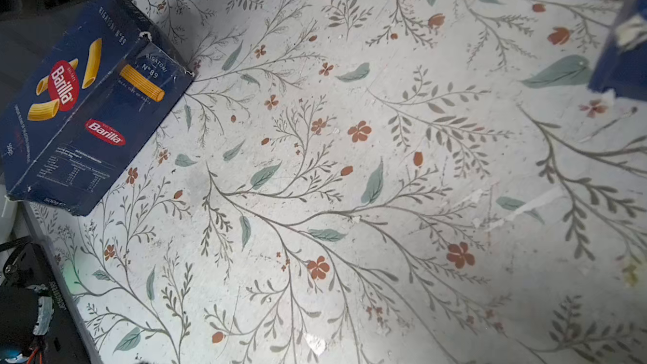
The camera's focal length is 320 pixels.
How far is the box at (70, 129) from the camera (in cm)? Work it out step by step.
Actual size ≈ 20.0 cm
Opposite edges: (17, 199), (153, 24)
Apparent size = √((153 − 17)² + (199 − 24)²) = 222 px
Depth = focal length × actual size / apparent size = 320 × 20.0 / 222 = 28.8 cm
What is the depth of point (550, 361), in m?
0.152
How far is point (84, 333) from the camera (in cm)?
30.5
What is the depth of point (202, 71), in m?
0.349
